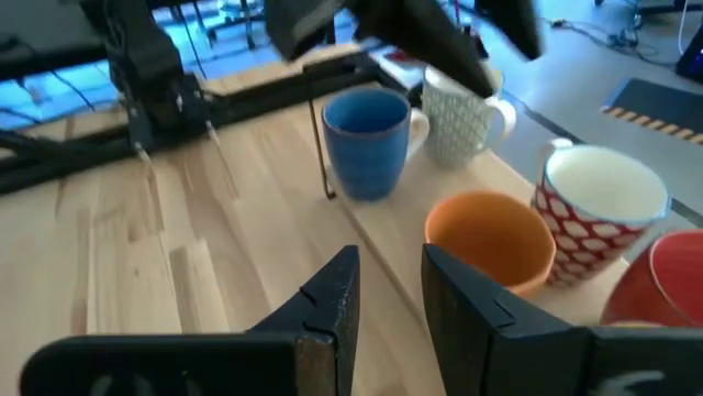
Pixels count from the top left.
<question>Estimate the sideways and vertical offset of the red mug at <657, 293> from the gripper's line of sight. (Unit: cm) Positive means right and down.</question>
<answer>[16.1, 6.7]</answer>
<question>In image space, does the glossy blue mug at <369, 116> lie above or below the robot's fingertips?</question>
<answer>Above</answer>
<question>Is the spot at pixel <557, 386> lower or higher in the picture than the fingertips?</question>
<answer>Lower</answer>
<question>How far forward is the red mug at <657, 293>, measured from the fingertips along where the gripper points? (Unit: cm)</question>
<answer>7.5</answer>
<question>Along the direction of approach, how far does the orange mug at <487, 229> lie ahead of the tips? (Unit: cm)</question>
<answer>16.7</answer>
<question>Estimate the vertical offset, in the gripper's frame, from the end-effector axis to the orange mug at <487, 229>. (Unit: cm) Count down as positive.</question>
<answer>7.0</answer>
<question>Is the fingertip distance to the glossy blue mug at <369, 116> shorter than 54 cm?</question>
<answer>Yes</answer>
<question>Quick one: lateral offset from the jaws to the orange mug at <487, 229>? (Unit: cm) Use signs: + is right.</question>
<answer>9.4</answer>
